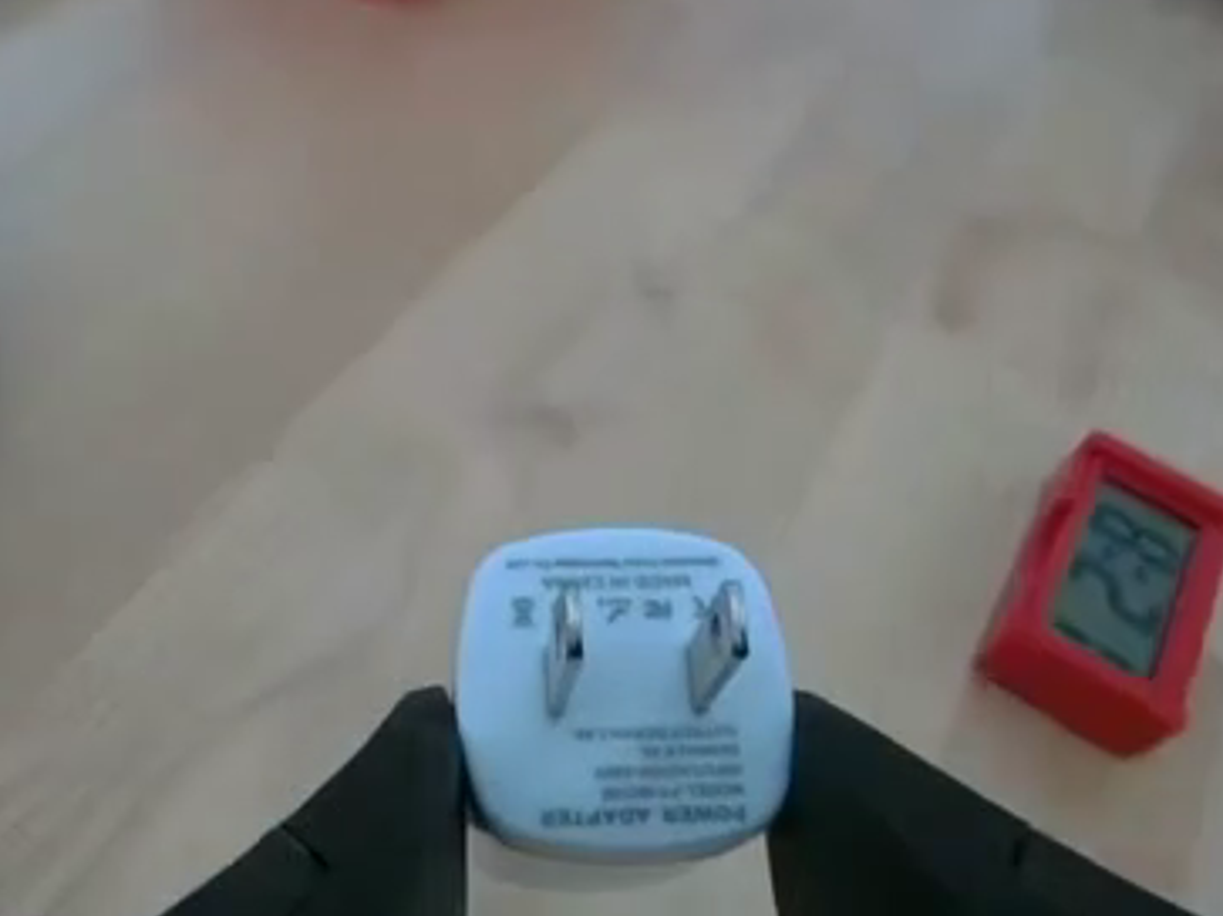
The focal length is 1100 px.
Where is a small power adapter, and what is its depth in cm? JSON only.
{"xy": [628, 688], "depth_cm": 9.4}
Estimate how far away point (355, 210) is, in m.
0.26
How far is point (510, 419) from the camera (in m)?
0.23
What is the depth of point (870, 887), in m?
0.08
